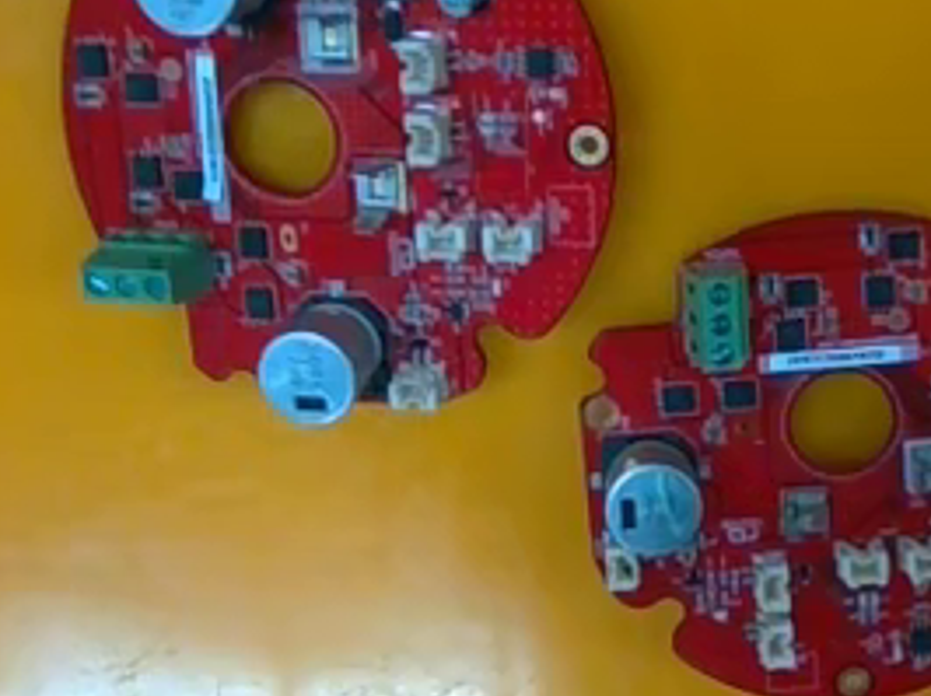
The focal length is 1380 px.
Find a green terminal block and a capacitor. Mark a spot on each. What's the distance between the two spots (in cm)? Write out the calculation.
Green terminal block: at (124, 271), depth: about 21.8 cm
Capacitor: at (320, 361), depth: about 21.8 cm
Offset across the image: about 3.4 cm
Depth offset = 21.8 - 21.8 = 0.0 cm
Straight-line distance = sqrt(offset across the image^2 + depth offset^2) = sqrt(3.4^2 + 0.0^2) = 3.4 cm
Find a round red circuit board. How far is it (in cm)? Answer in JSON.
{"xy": [694, 463], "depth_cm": 24.3}
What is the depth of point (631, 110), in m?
0.228
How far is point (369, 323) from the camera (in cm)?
22.8
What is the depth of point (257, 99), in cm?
22.2
